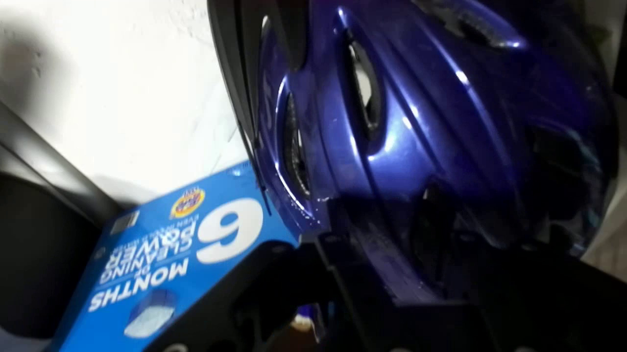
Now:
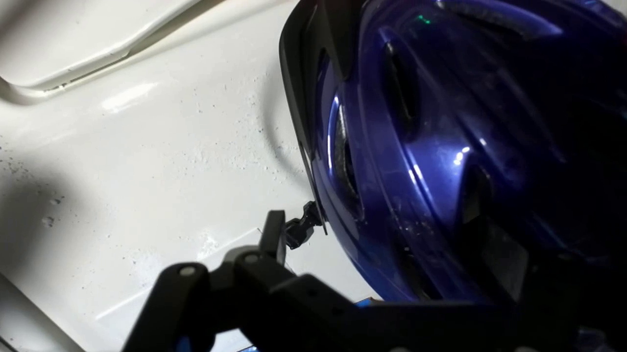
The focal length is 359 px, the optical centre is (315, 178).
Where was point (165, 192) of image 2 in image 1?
[115, 49]
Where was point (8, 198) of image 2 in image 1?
[4, 53]
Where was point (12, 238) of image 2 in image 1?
[14, 84]
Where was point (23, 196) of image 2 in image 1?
[14, 51]
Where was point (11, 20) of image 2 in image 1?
out of view
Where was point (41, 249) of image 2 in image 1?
[36, 93]
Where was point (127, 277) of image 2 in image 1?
[101, 117]
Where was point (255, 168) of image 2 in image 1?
[178, 29]
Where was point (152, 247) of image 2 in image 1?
[115, 93]
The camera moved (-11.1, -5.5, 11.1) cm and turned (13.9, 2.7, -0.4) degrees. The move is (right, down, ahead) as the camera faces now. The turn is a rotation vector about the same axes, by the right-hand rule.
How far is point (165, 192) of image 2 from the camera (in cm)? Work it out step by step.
Match in image 1: (115, 49)
Lens distortion: small
Corrected for the turn = (115, 49) rotated by (-13.9, -2.7, 0.4) degrees = (105, 138)
Disparity in x = 105 - 165 = -60 px
Pixels from centre = 105 - 315 = -210 px
Depth = (focal length * move right - pixels from centre * move ahead) / disparity = (359 * (-11.1) - (-210) * 11.1) / (-60) = (-3984.9 - (-2331)) / (-60) = -1653.9 / (-60) = 27.6 cm
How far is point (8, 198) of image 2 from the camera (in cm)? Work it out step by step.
Match in image 1: (4, 53)
Lens distortion: small
Corrected for the turn = (4, 53) rotated by (-13.9, -2.7, 0.4) degrees = (-8, 139)
Disparity in y = 139 - 198 = -59 px
Pixels from centre = 139 - 178 = -39 px
Depth = (focal length * move down - pixels from centre * move ahead) / disparity = (359 * (-5.5) - (-39) * 11.1) / (-59) = (-1974.5 - (-432.9)) / (-59) = -1541.6 / (-59) = 26.1 cm
